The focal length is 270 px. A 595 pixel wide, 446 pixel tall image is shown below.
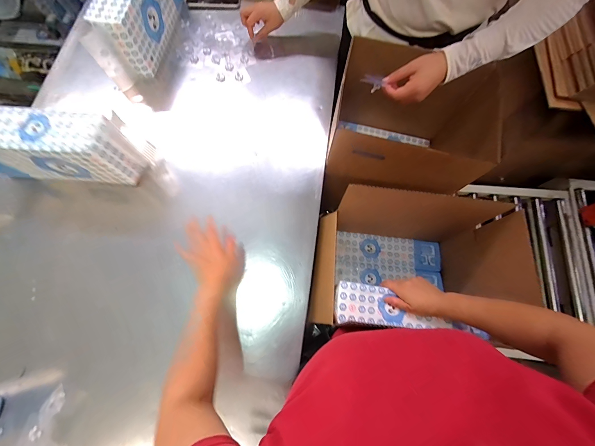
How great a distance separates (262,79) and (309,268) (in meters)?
0.543

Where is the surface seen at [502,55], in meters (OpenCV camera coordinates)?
(0.380, -0.311, 0.499)

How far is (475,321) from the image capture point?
457 mm

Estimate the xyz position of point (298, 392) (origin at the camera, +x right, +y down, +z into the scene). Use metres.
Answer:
(0.001, 0.170, 0.271)

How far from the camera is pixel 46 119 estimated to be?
0.521 m

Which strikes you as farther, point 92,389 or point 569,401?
point 92,389

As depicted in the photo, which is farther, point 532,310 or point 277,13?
point 277,13

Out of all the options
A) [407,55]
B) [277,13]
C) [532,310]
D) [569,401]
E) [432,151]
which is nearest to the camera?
[569,401]

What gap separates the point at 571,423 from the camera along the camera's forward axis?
0.649 ft

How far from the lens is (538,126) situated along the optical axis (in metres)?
1.009

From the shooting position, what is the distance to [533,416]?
20.8 centimetres

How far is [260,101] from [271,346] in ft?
2.080

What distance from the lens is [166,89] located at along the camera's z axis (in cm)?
80.1

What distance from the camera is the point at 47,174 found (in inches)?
24.28

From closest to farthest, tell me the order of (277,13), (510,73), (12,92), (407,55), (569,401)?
(569,401) < (407,55) < (277,13) < (510,73) < (12,92)

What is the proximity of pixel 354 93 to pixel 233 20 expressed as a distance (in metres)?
0.435

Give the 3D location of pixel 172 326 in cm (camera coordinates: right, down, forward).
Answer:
(-28.3, 23.6, 61.1)

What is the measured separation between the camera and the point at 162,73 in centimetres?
79.2

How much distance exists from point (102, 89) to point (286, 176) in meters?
0.573

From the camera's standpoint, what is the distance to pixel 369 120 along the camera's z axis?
0.870 meters

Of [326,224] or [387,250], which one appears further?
[387,250]

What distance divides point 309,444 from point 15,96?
216.4 cm

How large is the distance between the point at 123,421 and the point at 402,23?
1.005m
